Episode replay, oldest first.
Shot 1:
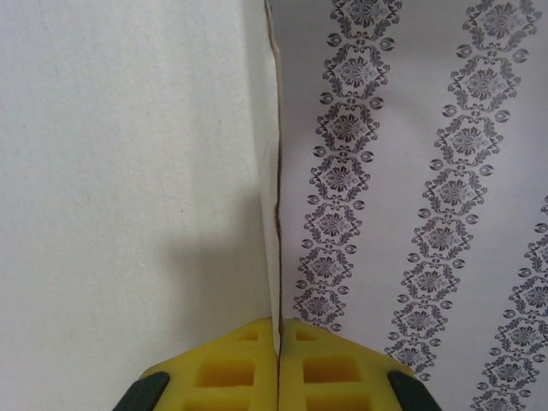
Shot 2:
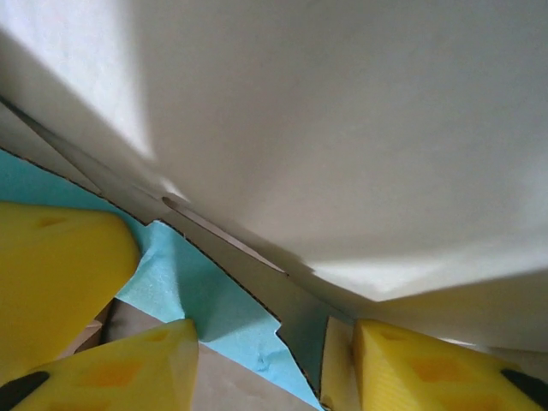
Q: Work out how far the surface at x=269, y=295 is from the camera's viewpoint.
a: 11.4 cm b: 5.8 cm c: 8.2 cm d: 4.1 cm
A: c
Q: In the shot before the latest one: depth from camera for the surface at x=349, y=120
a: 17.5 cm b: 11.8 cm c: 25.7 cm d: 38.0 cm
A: d
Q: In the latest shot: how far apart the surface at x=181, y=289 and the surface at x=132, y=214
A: 2.1 cm
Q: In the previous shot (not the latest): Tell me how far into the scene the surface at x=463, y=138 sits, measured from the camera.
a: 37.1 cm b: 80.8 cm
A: a
